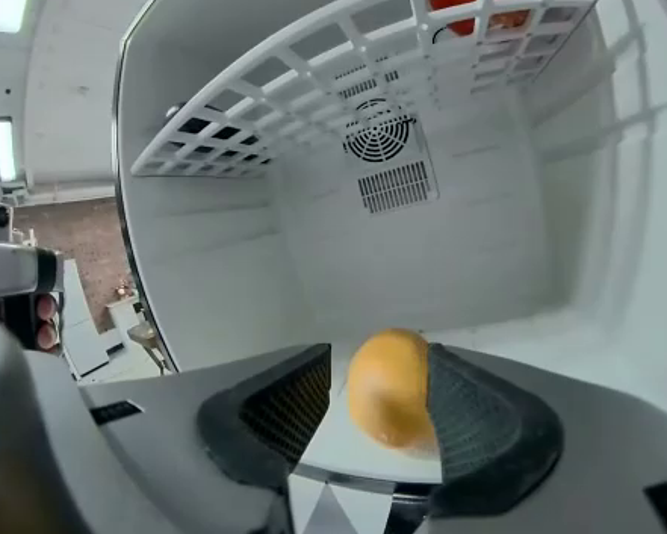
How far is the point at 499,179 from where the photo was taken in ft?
0.648

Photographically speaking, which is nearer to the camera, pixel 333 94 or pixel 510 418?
pixel 510 418

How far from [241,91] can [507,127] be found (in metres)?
0.258

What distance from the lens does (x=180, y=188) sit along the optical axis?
208 mm

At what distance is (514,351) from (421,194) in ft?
0.641

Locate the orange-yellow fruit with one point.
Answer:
[387, 384]

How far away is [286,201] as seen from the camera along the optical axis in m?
0.330

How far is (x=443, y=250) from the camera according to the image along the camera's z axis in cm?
25.3

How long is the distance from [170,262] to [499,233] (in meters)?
0.343

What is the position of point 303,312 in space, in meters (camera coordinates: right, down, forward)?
(-0.046, 0.069, 0.354)

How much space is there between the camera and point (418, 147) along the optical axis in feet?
0.753

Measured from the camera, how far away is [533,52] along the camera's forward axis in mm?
80

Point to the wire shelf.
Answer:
(342,71)

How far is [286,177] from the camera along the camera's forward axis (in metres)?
0.321

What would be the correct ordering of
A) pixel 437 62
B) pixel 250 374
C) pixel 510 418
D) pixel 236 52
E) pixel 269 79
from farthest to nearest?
pixel 269 79 → pixel 236 52 → pixel 437 62 → pixel 250 374 → pixel 510 418

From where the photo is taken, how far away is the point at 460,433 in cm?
8.5

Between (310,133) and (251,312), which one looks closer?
(310,133)

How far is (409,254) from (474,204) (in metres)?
0.100

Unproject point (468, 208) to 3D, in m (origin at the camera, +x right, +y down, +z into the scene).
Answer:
(0.152, -0.065, 0.225)
